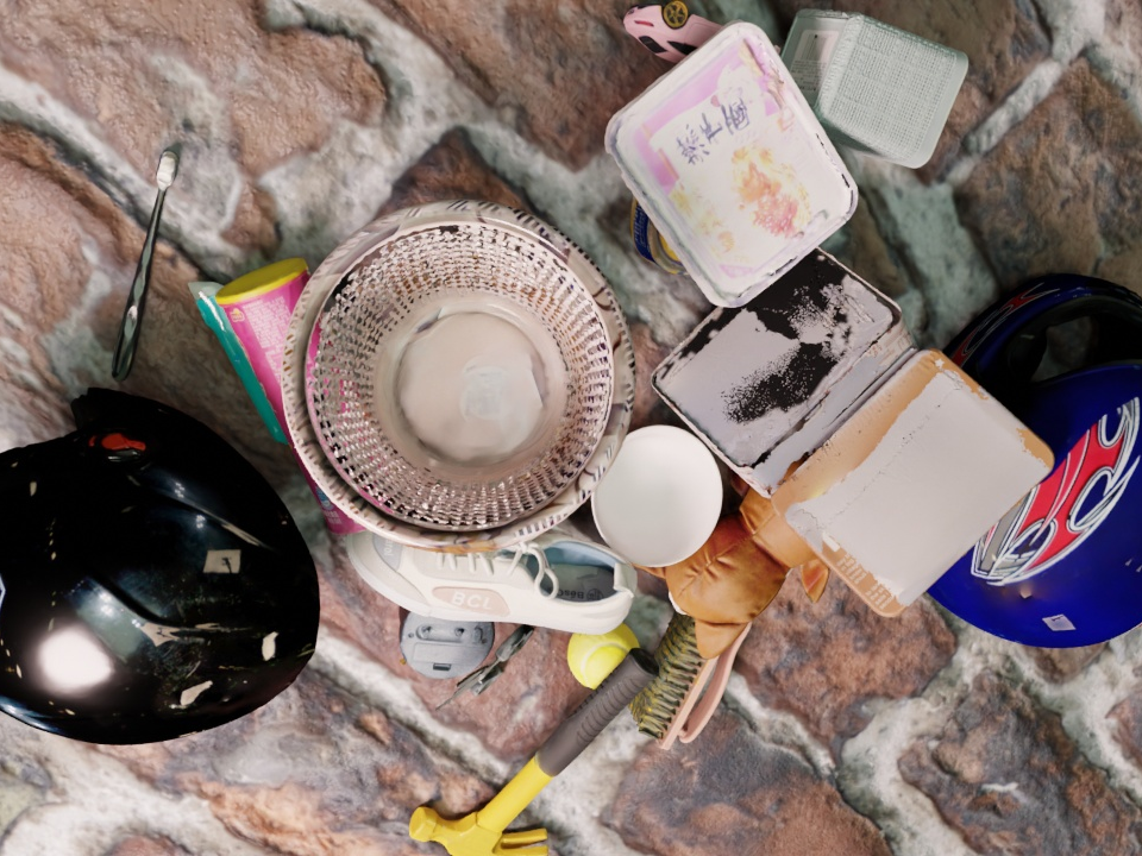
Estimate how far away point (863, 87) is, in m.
0.79
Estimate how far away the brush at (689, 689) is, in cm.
101.5
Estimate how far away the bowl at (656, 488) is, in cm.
93.1
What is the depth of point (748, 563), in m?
0.89
